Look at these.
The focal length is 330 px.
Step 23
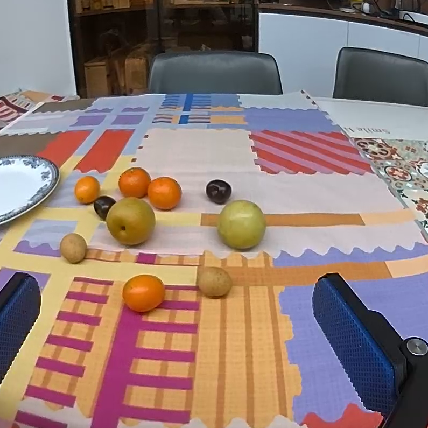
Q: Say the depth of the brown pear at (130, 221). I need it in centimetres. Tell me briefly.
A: 31.2 cm.
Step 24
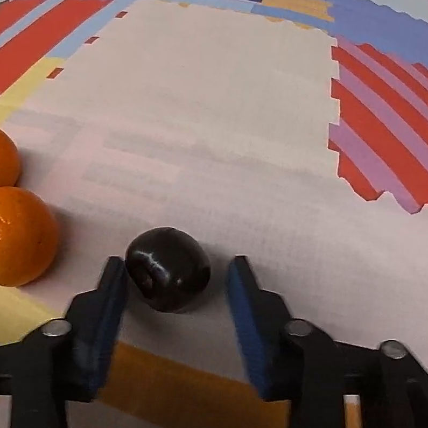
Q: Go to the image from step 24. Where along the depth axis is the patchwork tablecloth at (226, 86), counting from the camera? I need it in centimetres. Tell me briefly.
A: 20.1 cm, roughly.
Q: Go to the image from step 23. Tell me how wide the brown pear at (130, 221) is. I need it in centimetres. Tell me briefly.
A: Roughly 4.8 cm.
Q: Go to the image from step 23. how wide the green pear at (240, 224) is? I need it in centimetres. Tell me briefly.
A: Approximately 4.8 cm.
